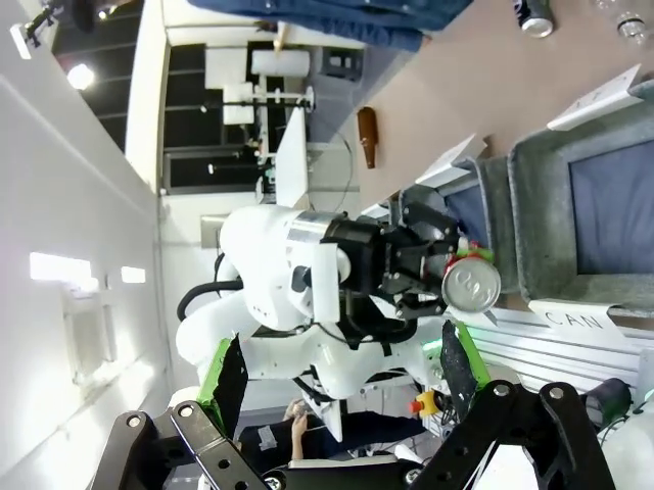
The point at <191, 256> closer than 10000 millimeters to the lens? Answer yes or no.

yes

Which is closest to the camera between the point at <370, 364> and the point at <612, 272>? Tell me briefly.

The point at <612, 272>.

dist the point at <102, 414> to the point at <612, 272>? Use millimetres. Tell me briefly.

Somewhere around 3290 millimeters.

Is the point at <102, 414> nearer to the camera than the point at <513, 21>, or the other way round? Tell me briefly.

the point at <513, 21>

What distance is the point at <498, 72> from the camera at? Use millimetres. Tell me briefly.

Roughly 569 millimeters from the viewpoint.

How far does the point at <632, 215> lie from the point of view of this shot? Use millimetres. Answer in a sentence.

It's roughly 331 millimeters from the lens.

how far the point at <370, 364> from the point at <191, 256>
Use millimetres. Tell me briefly.

roughly 4432 millimeters

